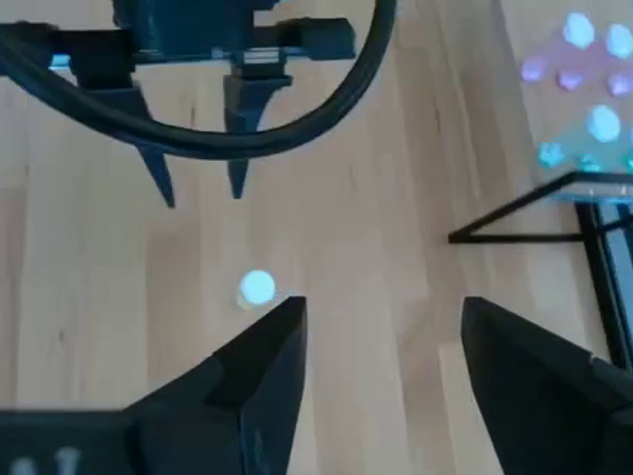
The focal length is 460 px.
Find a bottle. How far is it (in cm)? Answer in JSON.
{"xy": [254, 286], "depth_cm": 37.0}
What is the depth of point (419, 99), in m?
0.561
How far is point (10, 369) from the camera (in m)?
0.352
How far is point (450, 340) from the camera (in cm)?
49.1
